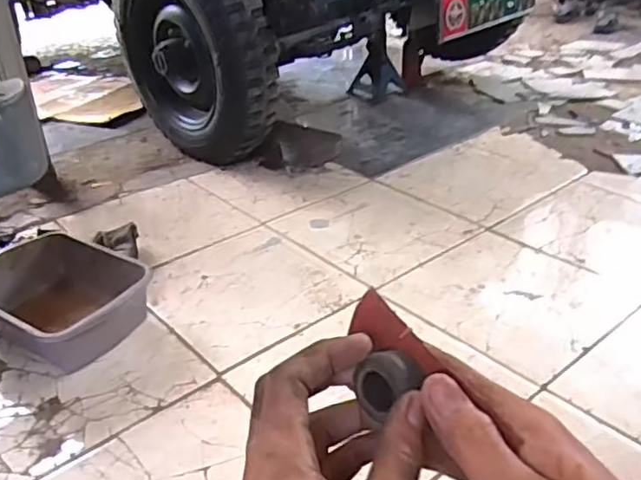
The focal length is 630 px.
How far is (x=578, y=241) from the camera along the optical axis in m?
1.559

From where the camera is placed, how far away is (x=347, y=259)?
1470 mm

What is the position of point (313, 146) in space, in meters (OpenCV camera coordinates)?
(-0.023, -0.297, 2.004)

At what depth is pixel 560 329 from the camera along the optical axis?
124.5cm

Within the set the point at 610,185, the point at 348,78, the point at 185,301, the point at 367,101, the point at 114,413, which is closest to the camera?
the point at 114,413

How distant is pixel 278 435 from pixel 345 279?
116.6 cm

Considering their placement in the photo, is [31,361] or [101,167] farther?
[101,167]

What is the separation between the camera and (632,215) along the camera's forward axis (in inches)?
65.96

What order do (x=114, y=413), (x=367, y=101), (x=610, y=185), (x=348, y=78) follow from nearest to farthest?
(x=114, y=413)
(x=610, y=185)
(x=367, y=101)
(x=348, y=78)

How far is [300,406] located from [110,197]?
167.3cm

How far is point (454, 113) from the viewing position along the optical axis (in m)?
2.261

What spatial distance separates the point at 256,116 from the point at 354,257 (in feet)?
1.668

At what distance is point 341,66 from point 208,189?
1285 mm

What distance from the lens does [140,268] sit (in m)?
1.276

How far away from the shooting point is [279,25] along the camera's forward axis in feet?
6.441

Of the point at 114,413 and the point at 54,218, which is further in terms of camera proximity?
the point at 54,218

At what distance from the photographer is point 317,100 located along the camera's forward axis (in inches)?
97.37

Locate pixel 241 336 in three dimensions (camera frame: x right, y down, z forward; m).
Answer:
(-0.157, 0.192, 1.244)

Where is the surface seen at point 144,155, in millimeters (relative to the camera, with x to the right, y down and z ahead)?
(-580, -279, 2050)

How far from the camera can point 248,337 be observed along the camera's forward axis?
123.8cm

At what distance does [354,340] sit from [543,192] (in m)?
1.644

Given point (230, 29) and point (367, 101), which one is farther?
point (367, 101)

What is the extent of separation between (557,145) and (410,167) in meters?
0.490
